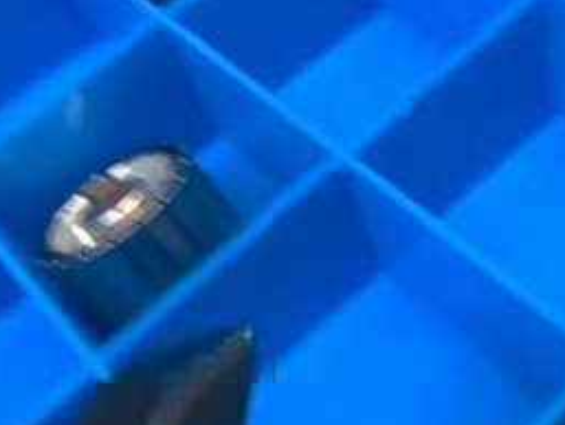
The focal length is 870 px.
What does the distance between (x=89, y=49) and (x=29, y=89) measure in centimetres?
1.8

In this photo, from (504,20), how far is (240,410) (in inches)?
3.70

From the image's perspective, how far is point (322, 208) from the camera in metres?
0.149

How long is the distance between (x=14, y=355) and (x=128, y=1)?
3.06 inches

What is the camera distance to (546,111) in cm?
17.4

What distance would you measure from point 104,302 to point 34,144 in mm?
37

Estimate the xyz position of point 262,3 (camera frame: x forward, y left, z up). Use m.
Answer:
(0.194, 0.003, 0.045)

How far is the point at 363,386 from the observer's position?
0.150 metres

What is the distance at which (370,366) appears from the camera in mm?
152

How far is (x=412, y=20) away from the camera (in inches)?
8.00

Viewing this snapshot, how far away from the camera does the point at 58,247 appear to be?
168mm

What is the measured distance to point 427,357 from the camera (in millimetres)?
150

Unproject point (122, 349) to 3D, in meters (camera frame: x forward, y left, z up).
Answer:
(0.138, 0.024, -0.022)

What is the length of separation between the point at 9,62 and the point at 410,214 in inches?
5.16

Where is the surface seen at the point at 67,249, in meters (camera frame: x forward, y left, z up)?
(0.166, 0.039, -0.007)

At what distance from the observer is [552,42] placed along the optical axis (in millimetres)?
163

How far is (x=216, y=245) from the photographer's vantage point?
16.7cm
